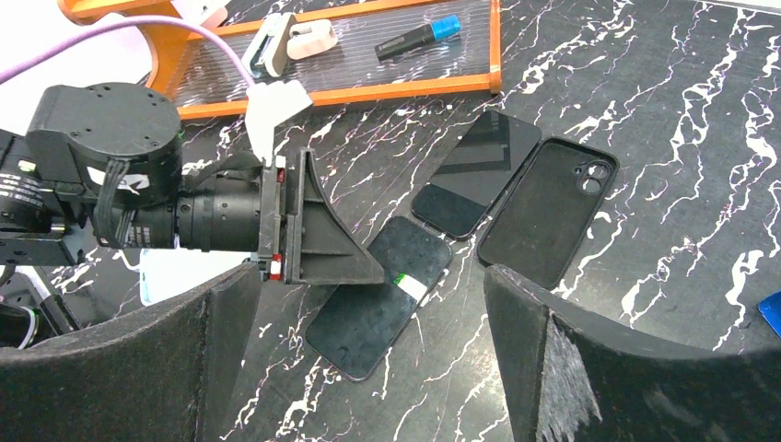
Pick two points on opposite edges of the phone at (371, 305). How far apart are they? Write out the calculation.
True size ≈ 14.7 cm
Edges: (331, 362), (426, 231)
Size in pixels = √((426 - 331)² + (362 - 231)²) = 162 px
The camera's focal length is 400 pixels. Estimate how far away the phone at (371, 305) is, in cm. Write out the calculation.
Depth = focal length × true size / size in pixels = 400 × 14.7 / 162 = 36.3 cm
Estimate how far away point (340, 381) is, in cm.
34.2
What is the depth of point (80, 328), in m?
0.439
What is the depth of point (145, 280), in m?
0.444
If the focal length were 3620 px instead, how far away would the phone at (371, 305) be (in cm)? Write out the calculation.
Depth = focal length × true size / size in pixels = 3620 × 14.7 / 162 = 328.5 cm
